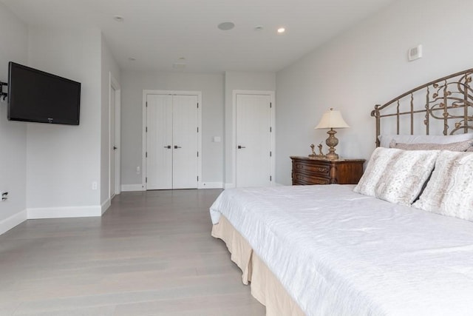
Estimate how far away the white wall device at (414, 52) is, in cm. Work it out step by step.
Edges: (421, 44), (408, 61)
Physical size ≈ 19.8 cm
Size in pixels = √((421 - 408)² + (61 - 44)²) = 21 px
Focal length ≈ 280 px
Distance = focal length × physical size / size in pixels = 280 × 19.8 / 21 = 264.0 cm
